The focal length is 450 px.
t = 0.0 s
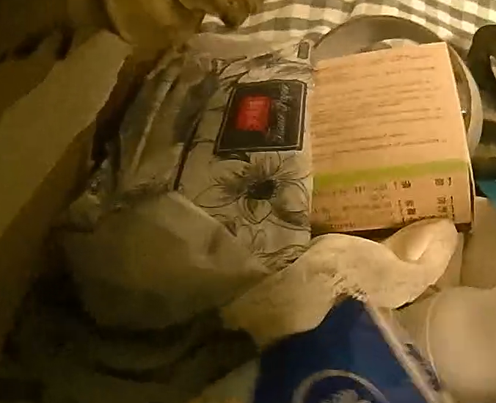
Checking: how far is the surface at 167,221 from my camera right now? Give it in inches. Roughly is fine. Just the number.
5
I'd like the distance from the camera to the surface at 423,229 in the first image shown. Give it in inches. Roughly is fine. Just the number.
5
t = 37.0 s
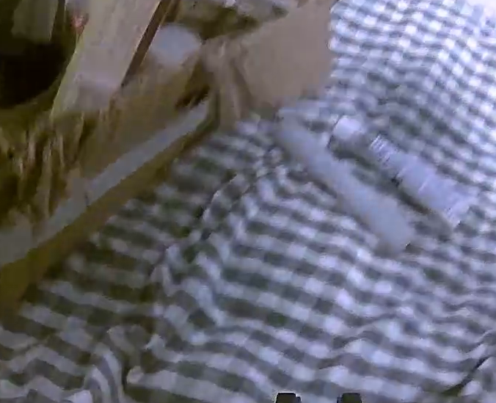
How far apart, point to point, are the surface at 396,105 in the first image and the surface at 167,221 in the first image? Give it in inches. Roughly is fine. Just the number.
3
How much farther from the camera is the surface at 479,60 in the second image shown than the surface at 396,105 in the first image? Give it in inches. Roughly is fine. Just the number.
9
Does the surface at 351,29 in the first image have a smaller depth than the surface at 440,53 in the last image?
yes
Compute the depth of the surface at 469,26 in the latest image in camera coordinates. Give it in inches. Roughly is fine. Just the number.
16
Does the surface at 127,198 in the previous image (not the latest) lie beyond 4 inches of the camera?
yes
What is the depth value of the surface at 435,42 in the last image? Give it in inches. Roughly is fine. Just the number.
15
